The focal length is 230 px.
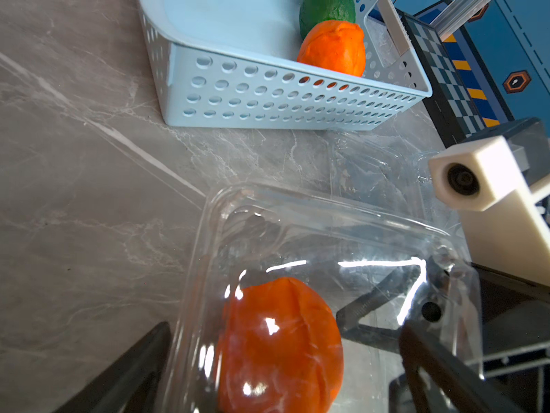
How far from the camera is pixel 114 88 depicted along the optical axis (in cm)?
17.3

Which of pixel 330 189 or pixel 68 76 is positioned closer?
pixel 68 76

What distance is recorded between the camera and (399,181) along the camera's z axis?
31.7cm

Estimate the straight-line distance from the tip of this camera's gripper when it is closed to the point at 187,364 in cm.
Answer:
8.4

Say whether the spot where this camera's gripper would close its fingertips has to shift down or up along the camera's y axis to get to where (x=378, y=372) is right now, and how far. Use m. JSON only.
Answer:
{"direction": "down", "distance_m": 0.093}

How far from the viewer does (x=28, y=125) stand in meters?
0.14

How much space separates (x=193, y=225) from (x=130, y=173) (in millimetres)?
52

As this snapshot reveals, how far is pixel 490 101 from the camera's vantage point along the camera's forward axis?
1.797ft

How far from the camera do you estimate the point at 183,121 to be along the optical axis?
0.18m

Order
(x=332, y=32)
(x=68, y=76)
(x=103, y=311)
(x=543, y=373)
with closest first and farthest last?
(x=543, y=373), (x=103, y=311), (x=68, y=76), (x=332, y=32)

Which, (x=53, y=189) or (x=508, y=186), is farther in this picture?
(x=53, y=189)

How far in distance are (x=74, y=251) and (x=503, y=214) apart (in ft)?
0.78

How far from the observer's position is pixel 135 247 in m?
0.15

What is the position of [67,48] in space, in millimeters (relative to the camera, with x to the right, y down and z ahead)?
(-141, -102, 166)

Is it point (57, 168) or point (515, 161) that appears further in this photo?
point (57, 168)

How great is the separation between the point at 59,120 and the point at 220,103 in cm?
9.8

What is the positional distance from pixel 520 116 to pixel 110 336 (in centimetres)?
81.4

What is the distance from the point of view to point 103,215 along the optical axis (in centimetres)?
14.8

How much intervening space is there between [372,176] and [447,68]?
0.42 m

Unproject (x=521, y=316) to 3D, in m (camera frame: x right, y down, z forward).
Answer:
(0.119, 0.050, 0.104)

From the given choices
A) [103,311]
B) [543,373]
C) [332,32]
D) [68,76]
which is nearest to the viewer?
[543,373]

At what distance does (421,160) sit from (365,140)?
13.7 cm

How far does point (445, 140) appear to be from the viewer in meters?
0.44

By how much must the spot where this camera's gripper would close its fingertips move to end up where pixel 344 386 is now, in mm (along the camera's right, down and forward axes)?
(51, 89, 92)

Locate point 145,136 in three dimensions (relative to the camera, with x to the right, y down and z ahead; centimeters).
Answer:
(-9.3, -4.7, 17.3)

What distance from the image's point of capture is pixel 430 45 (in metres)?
0.48

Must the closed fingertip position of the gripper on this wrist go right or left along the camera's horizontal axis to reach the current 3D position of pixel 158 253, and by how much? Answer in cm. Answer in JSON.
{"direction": "left", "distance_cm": 8.1}
